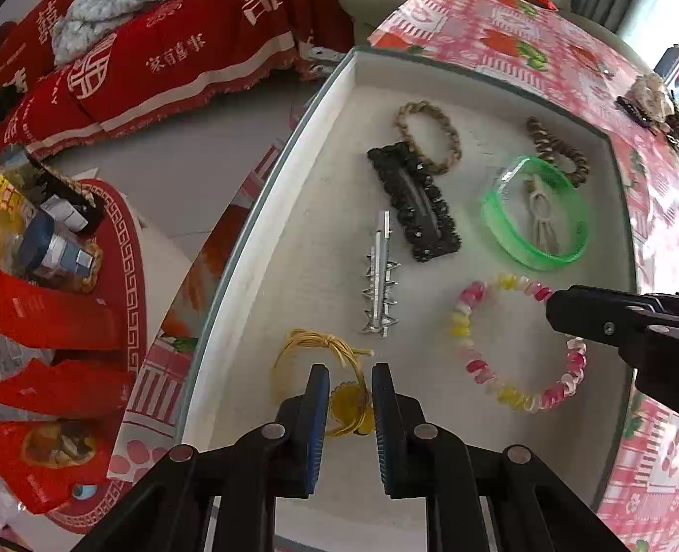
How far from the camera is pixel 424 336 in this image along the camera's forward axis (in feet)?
0.456

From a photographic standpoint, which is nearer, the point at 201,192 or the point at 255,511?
the point at 255,511

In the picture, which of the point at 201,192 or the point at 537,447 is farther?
the point at 201,192

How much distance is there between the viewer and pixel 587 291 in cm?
9.4

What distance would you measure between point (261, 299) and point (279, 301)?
1.0 cm

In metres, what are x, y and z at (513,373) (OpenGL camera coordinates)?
(0.087, -0.048, -0.129)

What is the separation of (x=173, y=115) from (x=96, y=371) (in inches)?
38.96

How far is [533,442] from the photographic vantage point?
0.117 meters

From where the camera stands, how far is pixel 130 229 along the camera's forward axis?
0.420 meters

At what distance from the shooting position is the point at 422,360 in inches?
5.34

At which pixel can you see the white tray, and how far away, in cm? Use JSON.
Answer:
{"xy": [269, 195], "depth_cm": 13.9}

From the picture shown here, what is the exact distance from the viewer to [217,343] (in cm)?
12.5

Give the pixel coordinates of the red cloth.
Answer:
[176, 47]

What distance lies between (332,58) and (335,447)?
31.8 cm

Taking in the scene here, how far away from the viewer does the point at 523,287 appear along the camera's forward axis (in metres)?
0.132

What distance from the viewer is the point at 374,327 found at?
0.463 ft

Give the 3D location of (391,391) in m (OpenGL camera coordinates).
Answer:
(0.018, -0.039, -0.097)

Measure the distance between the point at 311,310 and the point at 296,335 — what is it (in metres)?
0.015

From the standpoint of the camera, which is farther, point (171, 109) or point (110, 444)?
point (171, 109)
